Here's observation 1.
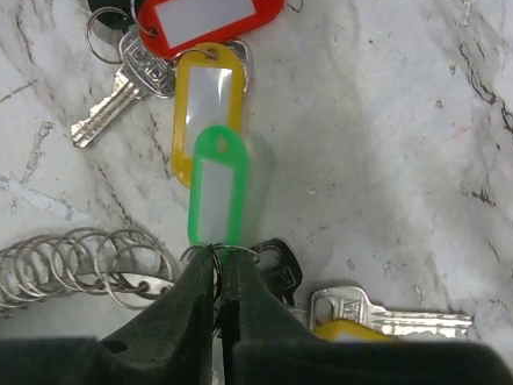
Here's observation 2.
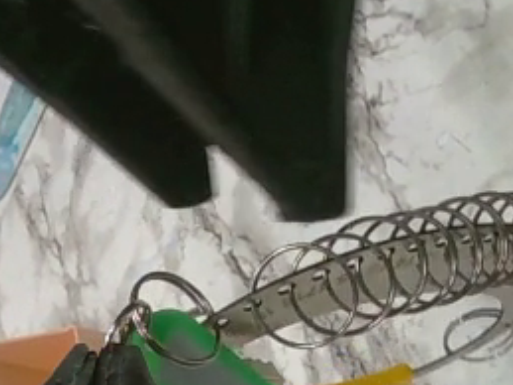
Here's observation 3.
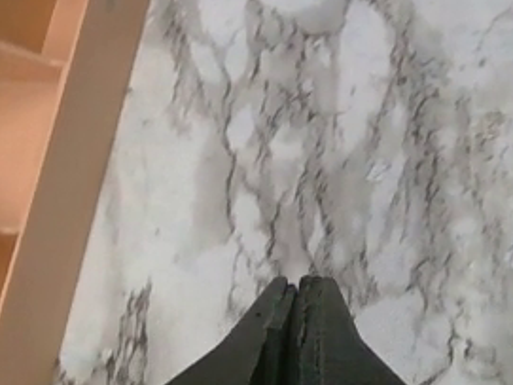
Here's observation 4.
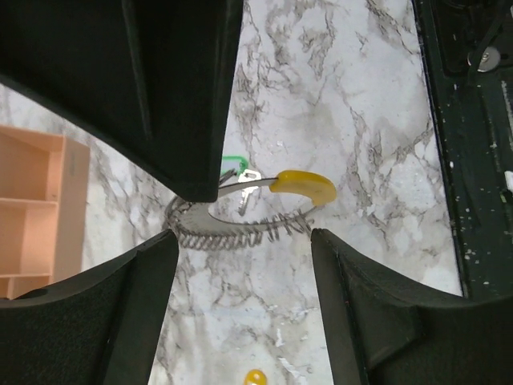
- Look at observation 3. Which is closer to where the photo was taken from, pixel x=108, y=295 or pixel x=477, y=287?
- Pixel x=477, y=287.
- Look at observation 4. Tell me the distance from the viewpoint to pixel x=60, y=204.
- 14.1 in.
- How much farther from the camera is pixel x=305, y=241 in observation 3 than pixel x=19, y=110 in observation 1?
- 6.0 in.
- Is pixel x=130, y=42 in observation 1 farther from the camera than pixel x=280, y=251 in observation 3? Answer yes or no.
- No.
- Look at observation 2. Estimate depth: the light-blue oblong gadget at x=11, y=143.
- 28.2 in.
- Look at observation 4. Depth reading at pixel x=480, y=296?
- 11.4 in.
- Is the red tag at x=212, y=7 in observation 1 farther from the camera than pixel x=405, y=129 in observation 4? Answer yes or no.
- No.
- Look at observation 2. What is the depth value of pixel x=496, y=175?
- 15.0 in.
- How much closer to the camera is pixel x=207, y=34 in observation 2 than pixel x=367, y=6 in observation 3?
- 7.9 in.
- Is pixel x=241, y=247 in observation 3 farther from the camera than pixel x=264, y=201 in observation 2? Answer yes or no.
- No.
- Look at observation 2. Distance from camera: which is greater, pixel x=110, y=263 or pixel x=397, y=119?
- Pixel x=110, y=263.
